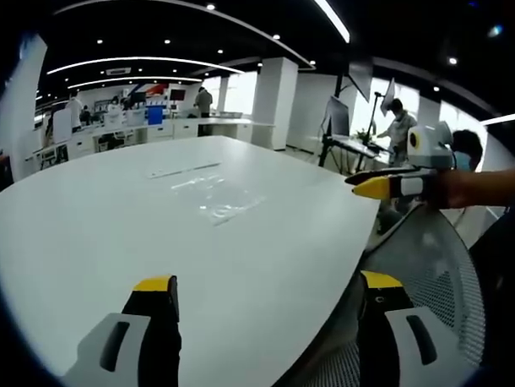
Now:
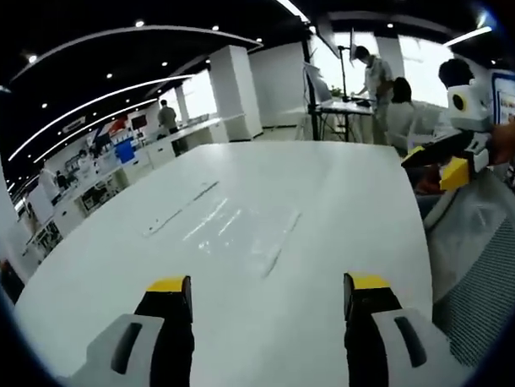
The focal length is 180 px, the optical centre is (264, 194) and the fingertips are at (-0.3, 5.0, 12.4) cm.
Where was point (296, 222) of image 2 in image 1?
[258, 205]
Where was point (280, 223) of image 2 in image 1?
[246, 200]
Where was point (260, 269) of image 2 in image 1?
[213, 221]
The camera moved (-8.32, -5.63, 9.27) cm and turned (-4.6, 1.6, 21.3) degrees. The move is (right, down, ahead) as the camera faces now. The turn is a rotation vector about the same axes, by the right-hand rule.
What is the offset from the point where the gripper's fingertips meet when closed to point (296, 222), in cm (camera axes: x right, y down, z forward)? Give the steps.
Match in image 1: (258, 205)
Lens distortion: small
Without the rotation = (258, 205) rotated by (4.6, -1.6, -21.3) degrees = (255, 193)
Shift in x = 255 - 296 = -41 px
Pixels from centre = 255 - 264 = -9 px
Depth = (focal length × move right - pixels from centre × move ahead) / shift = (180 × (-8.32) - (-9) × 9.27) / (-41) = (-1497.6 - (-83.43)) / (-41) = -1414.17 / (-41) = 34.5 cm
Right of the camera ≈ 6.3 cm
Down from the camera ≈ 5.5 cm
From the fingertips = (right, down, depth) - fingertips = (6.3, 5.5, 34.5) - (-0.3, 5.0, 12.4) = (6.6, 0.5, 22.1) cm
Between the fingers? no
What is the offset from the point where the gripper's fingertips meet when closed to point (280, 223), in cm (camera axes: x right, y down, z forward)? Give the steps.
Match in image 1: (246, 200)
Lens distortion: small
Without the rotation = (246, 200) rotated by (4.6, -1.6, -21.3) degrees = (242, 193)
Shift in x = 242 - 280 = -38 px
Pixels from centre = 242 - 264 = -22 px
Depth = (focal length × move right - pixels from centre × move ahead) / shift = (180 × (-8.32) - (-22) × 9.27) / (-38) = (-1497.6 - (-203.94)) / (-38) = -1293.66 / (-38) = 34.0 cm
Right of the camera = (x - centre x) × depth / focal length = (280 - 264) × 34.0 / 180 = 3.0 cm
Down from the camera = (y - centre y) × depth / focal length = (223 - 194) × 34.0 / 180 = 5.5 cm
From the fingertips = (right, down, depth) - fingertips = (3.0, 5.5, 34.0) - (-0.3, 5.0, 12.4) = (3.3, 0.5, 21.6) cm
Between the fingers? no
